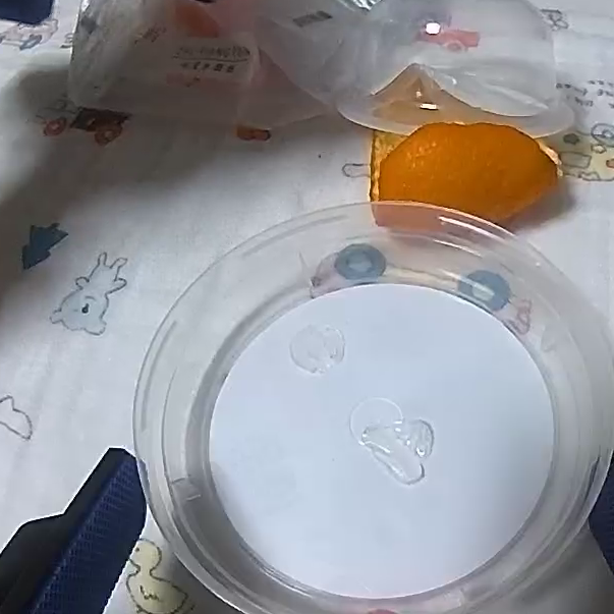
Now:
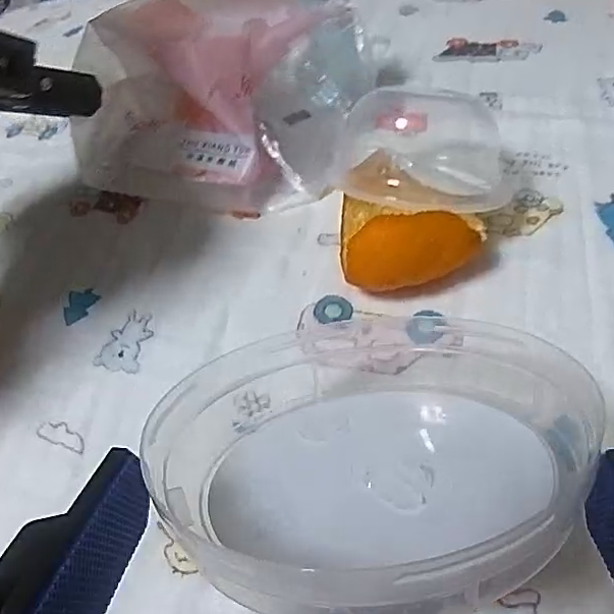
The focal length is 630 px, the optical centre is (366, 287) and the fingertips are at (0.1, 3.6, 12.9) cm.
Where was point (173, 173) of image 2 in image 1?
[164, 83]
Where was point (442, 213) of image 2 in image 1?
[504, 128]
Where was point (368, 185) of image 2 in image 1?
[397, 112]
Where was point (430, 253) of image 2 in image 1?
[488, 182]
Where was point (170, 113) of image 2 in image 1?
[169, 21]
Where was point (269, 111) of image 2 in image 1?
[277, 11]
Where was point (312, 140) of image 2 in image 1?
[332, 46]
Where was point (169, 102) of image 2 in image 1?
[169, 9]
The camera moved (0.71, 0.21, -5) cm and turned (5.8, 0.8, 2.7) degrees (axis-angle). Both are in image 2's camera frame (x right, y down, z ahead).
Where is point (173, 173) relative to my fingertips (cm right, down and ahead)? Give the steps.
Same point in image 1: (164, 83)
Lens distortion: too large to triangulate
Estimated depth ≈ 25.5 cm
Right of the camera ≈ -8.2 cm
Down from the camera ≈ -4.8 cm
From the fingertips = (right, down, depth) - fingertips = (-8.2, -4.8, 25.5) - (0.1, 3.6, 12.9) = (-8.3, -8.4, 12.6) cm
Would closing now pinch that exact spot? no
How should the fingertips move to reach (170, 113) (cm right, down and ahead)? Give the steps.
Same point in image 1: (169, 21)
Lens distortion: too large to triangulate
Estimated depth ≈ 25.1 cm
Right of the camera ≈ -8.3 cm
Down from the camera ≈ -7.4 cm
From the fingertips = (right, down, depth) - fingertips = (-8.3, -7.4, 25.1) - (0.1, 3.6, 12.9) = (-8.4, -11.0, 12.2) cm
Would closing now pinch that exact spot? no
